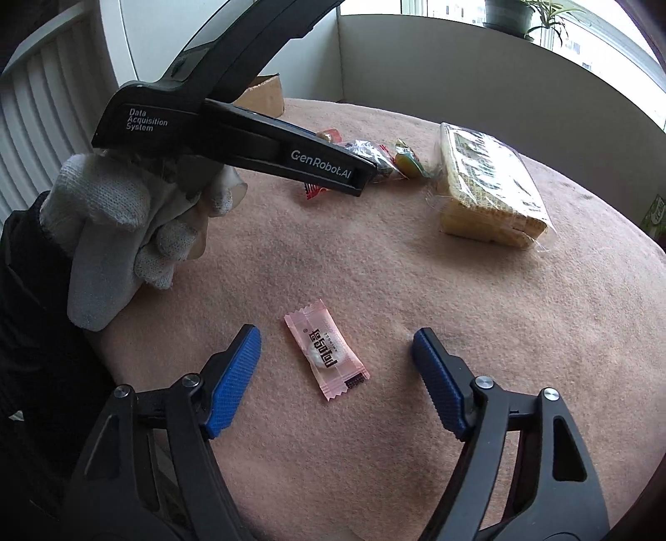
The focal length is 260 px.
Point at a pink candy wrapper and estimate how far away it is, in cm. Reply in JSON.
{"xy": [338, 371], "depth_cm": 10.9}
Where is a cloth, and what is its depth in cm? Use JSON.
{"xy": [385, 476], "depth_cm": 7.9}
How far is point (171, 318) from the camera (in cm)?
13.3
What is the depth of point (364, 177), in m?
0.125
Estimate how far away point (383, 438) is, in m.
0.090
